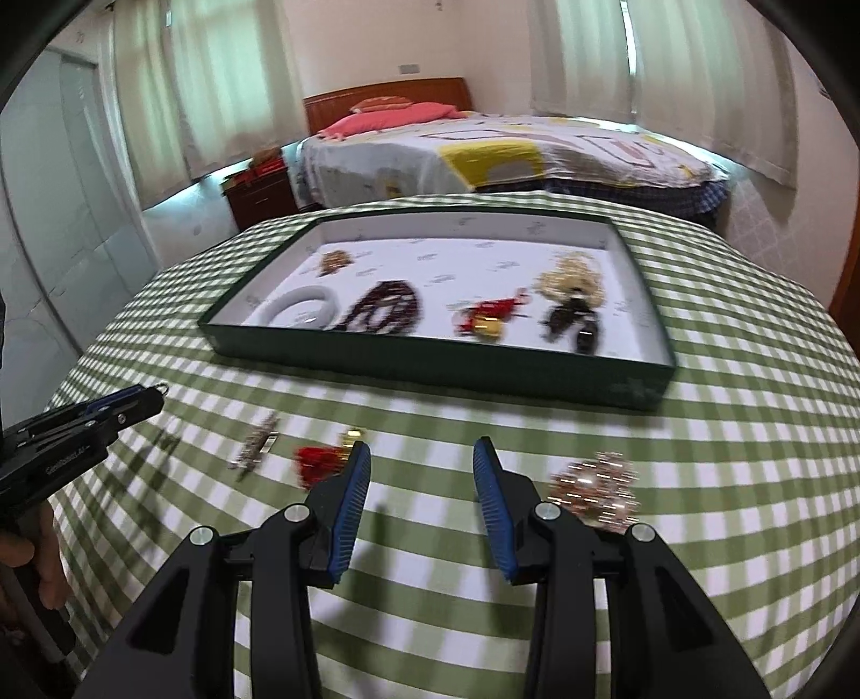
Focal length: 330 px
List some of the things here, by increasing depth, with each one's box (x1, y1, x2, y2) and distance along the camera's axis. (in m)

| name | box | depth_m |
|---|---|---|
| gold brooch | [547, 453, 639, 533] | 0.117 |
| red and gold ornament | [294, 427, 363, 490] | 0.147 |
| silver hair clip | [228, 411, 278, 475] | 0.171 |
| red and gold ornament | [455, 288, 531, 340] | 0.207 |
| white bangle | [249, 286, 338, 329] | 0.258 |
| green shallow box | [198, 205, 677, 410] | 0.293 |
| gold brooch | [318, 249, 353, 276] | 0.308 |
| bed | [292, 78, 729, 227] | 0.489 |
| red pillow | [319, 102, 467, 140] | 1.612 |
| red pillow | [350, 96, 413, 113] | 1.660 |
| brown wooden nightstand | [224, 168, 298, 232] | 1.767 |

